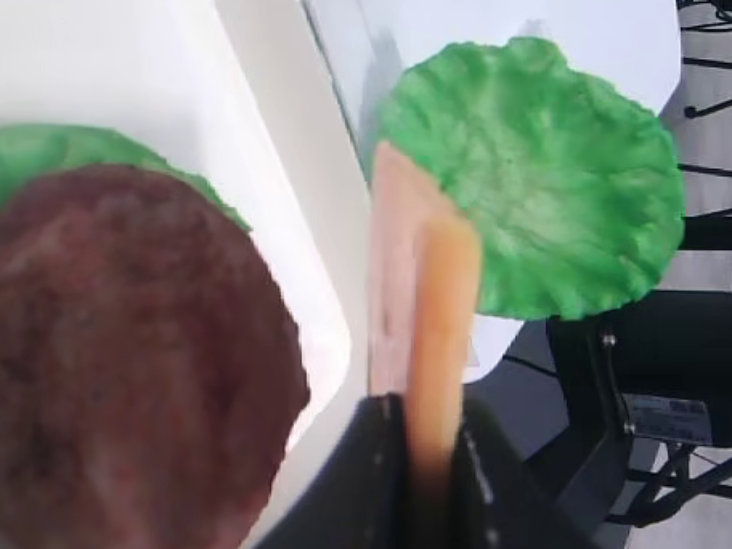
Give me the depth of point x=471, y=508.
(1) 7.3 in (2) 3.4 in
2
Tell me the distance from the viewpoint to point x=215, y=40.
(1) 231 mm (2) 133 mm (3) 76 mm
1
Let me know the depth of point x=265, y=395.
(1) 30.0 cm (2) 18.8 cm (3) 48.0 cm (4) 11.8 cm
2
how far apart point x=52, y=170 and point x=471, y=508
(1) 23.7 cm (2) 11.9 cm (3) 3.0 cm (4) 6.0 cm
2
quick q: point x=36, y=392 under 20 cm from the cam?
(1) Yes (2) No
1
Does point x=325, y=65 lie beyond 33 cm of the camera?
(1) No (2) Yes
1
